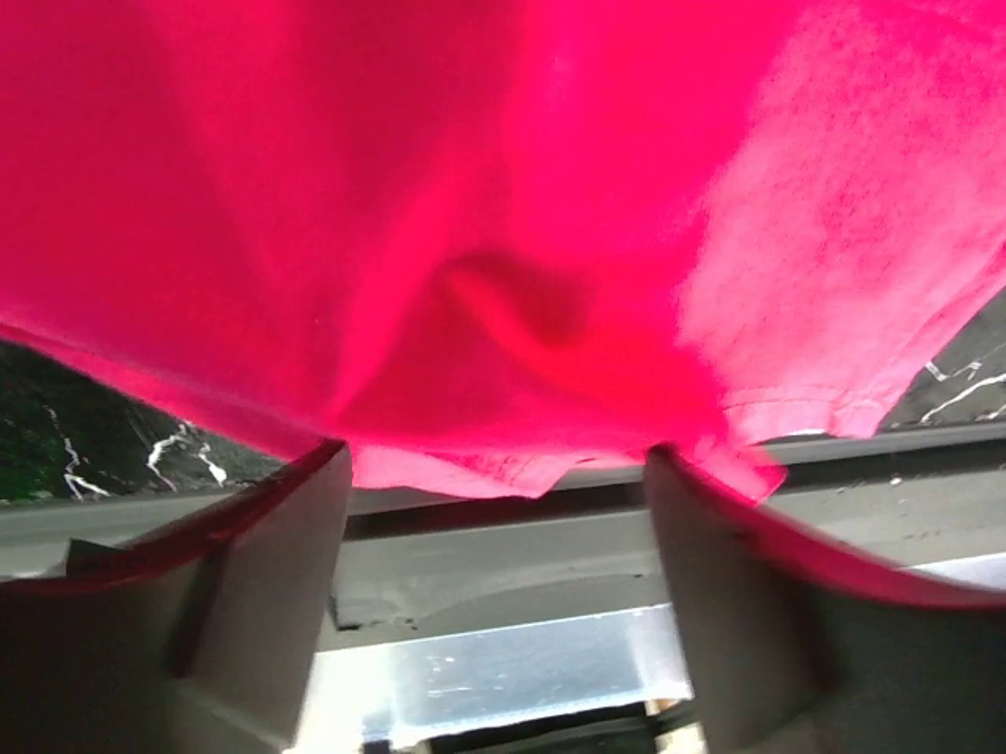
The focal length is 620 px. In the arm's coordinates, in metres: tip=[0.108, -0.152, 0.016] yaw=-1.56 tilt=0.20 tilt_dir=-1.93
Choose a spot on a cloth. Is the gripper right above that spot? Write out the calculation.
Cloth: pixel (500, 244)
Where the gripper would land: (497, 462)
Gap right in the picture ≈ 0.002 m
Gap up in the picture ≈ 0.064 m
Picture right, in the arm's axes = (cos(yaw), sin(yaw)) = (cos(-1.56), sin(-1.56)) = (0.011, -1.000)
Picture up, in the arm's axes = (-sin(yaw), cos(yaw)) = (1.000, 0.011)
Move = gap right × picture right + gap up × picture up = 0.002 × (0.011, -1.000) + 0.064 × (1.000, 0.011) = (0.064, -0.001) m
New position = tip + move = (0.108, -0.152) + (0.064, -0.001) = (0.172, -0.153) m
Distance to move = √(0.064² + (-0.001)²) = 0.064 m
Lined up (within 0.02 m)? 0.064 ≥ 0.02, so no
